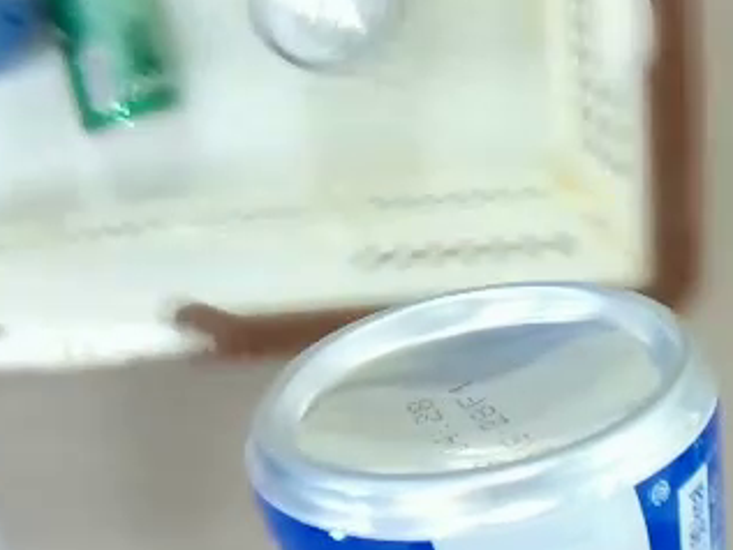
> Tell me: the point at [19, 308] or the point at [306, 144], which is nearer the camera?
the point at [19, 308]
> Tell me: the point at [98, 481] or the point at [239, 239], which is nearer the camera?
the point at [239, 239]
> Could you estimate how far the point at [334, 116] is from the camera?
roughly 41.6 centimeters
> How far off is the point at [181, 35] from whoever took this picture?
roughly 40.9 centimeters
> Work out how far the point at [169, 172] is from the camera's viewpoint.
roughly 43.0 centimeters
